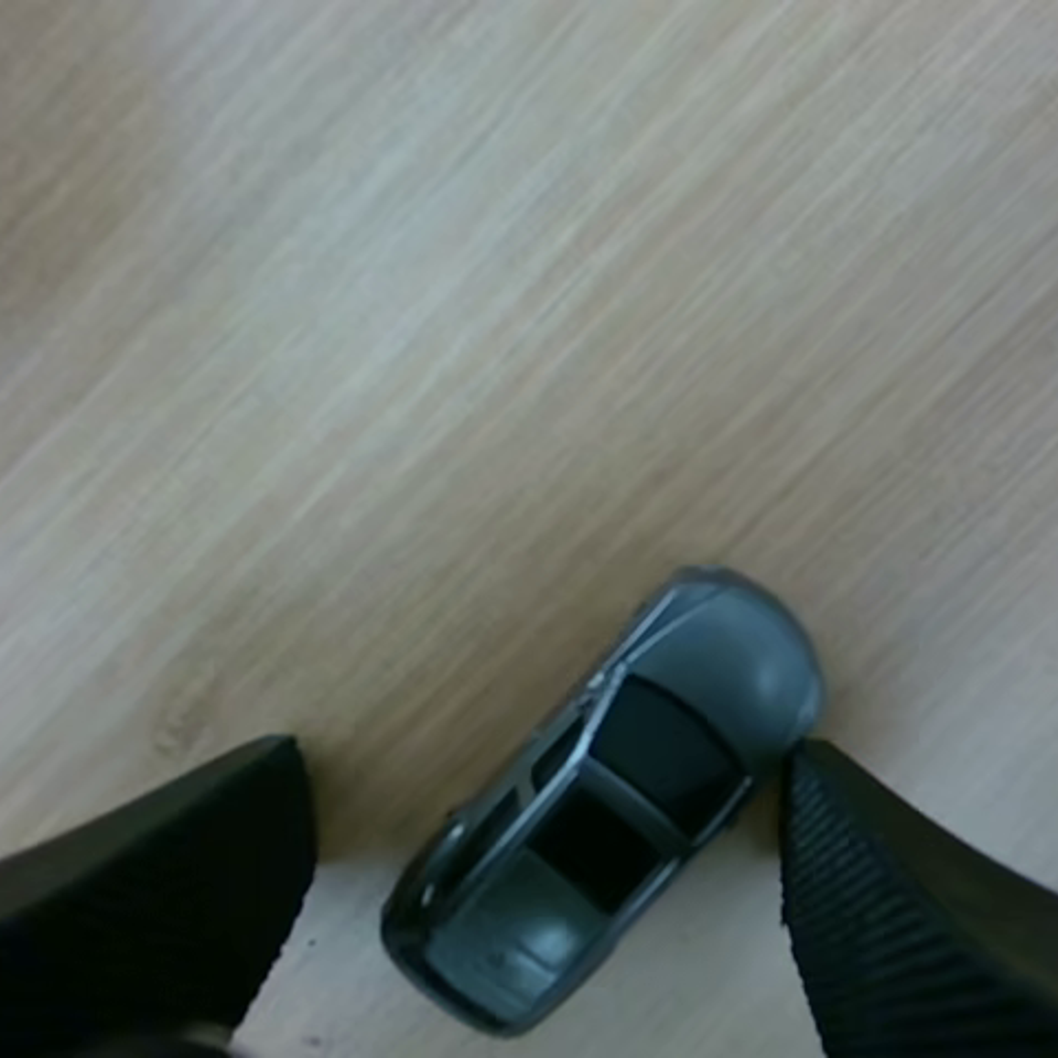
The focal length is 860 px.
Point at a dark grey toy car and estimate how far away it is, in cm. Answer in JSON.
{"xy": [512, 904], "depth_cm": 10.4}
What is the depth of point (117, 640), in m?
0.116
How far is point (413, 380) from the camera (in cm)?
11.5
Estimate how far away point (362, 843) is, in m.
0.120
